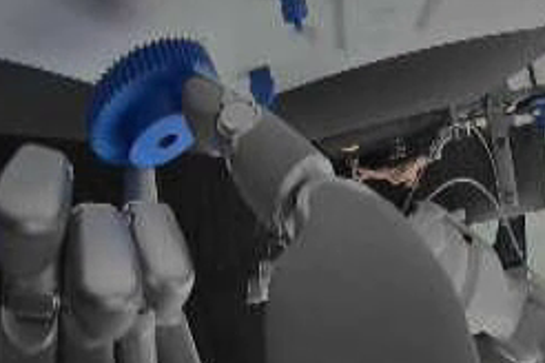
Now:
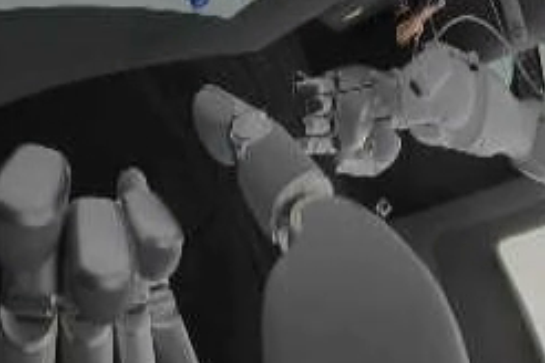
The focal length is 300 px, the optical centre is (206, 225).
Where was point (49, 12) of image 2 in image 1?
out of view
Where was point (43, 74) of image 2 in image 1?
out of view
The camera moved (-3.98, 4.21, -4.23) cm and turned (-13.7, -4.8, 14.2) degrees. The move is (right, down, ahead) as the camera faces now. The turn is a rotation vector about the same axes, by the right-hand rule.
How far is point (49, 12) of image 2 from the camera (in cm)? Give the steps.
Match in image 1: out of view, so can't triangulate
Estimated depth ≈ 16.0 cm
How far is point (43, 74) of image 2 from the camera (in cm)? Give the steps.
Match in image 1: out of view, so can't triangulate
Estimated depth ≈ 23.7 cm
